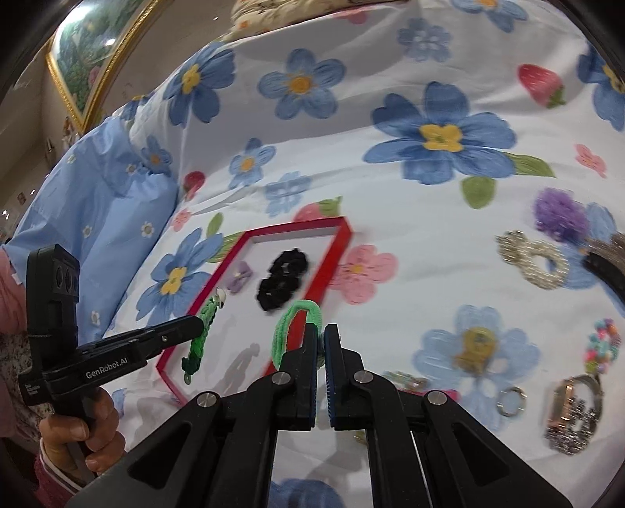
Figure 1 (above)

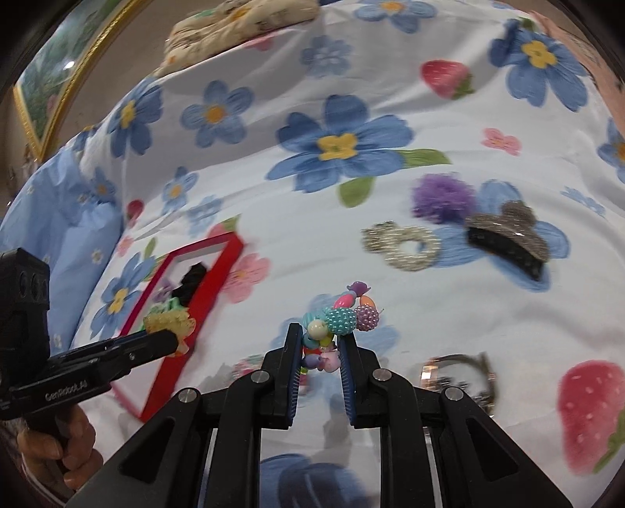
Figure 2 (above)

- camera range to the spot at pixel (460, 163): 294 mm.
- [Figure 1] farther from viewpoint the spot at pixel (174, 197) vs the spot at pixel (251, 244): The spot at pixel (174, 197).
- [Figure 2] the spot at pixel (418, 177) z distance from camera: 297 mm.
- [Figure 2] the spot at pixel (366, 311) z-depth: 118 mm.
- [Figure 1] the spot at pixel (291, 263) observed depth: 299 mm.
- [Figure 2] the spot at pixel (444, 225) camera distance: 234 mm.
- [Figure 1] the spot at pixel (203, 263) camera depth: 438 mm.
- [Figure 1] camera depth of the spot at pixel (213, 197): 572 mm.
